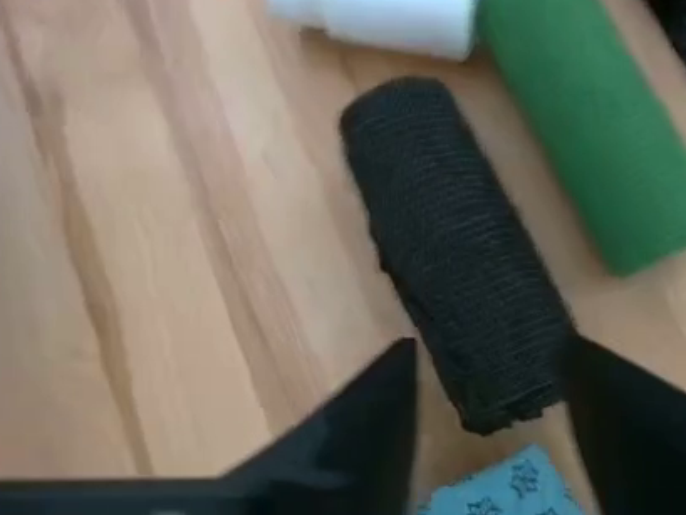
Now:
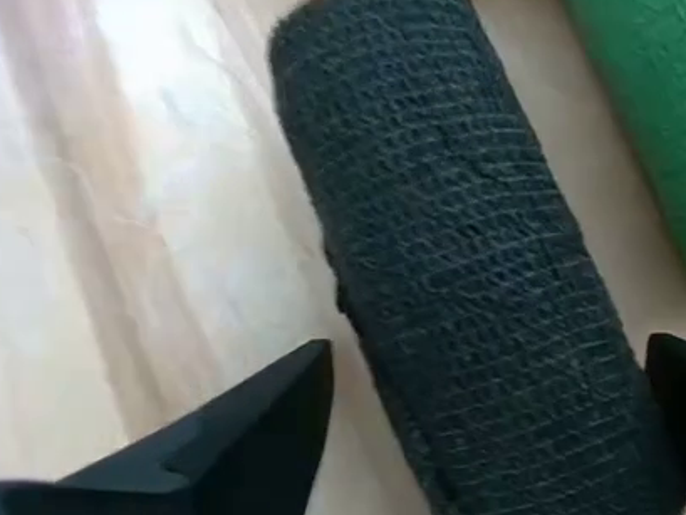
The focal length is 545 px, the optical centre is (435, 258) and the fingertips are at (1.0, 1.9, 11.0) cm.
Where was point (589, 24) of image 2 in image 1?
[521, 98]
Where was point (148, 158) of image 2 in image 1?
[255, 197]
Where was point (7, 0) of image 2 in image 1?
[172, 111]
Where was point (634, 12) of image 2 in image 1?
[543, 92]
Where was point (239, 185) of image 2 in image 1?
[310, 210]
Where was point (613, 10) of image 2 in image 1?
[532, 92]
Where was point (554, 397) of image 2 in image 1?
[508, 298]
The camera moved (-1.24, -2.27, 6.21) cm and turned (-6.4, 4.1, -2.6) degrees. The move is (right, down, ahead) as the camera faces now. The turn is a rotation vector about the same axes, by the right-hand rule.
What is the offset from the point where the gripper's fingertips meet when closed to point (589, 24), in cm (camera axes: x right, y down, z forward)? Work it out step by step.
Match in image 1: (521, 98)
Lens distortion: small
Without the rotation = (521, 98) rotated by (6.4, -4.1, 2.6) degrees = (493, 35)
Parallax in x = 493 − 589 = -96 px
Pixels from centre = 493 − 435 = 58 px
Depth = (focal length × move right − pixels from centre × move ahead) ÷ parallax = (545 × (-1.24) − 58 × 6.21) ÷ (-96) = (-675.8 − 360.18) ÷ (-96) = -1035.98 ÷ (-96) = 10.8 cm
Right of the camera = (x − centre x) × depth ÷ focal length = (589 − 435) × 10.8 ÷ 545 = 3.1 cm
Down from the camera = (y − centre y) × depth ÷ focal length = (24 − 258) × 10.8 ÷ 545 = -4.6 cm
Offset = (right, down, depth) − fingertips = (3.1, -4.6, 10.8) − (1.0, 1.9, 11.0) = (2.1, -6.5, -0.2) cm
Between the fingers? no
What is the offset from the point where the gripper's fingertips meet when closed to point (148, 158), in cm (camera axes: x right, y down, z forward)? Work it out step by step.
Match in image 1: (255, 197)
Lens distortion: small
Without the rotation = (255, 197) rotated by (6.4, -4.1, 2.6) degrees = (211, 122)
Parallax in x = 211 − 148 = 63 px
Pixels from centre = 211 − 435 = -224 px
Depth = (focal length × move right − pixels from centre × move ahead) ÷ parallax = (545 × (-1.24) − (-224) × 6.21) ÷ 63 = (-675.8 − (-1391.04)) ÷ 63 = 715.24 ÷ 63 = 11.4 cm
Right of the camera = (x − centre x) × depth ÷ focal length = (148 − 435) × 11.4 ÷ 545 = -6.0 cm
Down from the camera = (y − centre y) × depth ÷ focal length = (158 − 258) × 11.4 ÷ 545 = -2.1 cm
Offset = (right, down, depth) − fingertips = (-6.0, -2.1, 11.4) − (1.0, 1.9, 11.0) = (-7.0, -4.0, 0.4) cm
Between the fingers? no
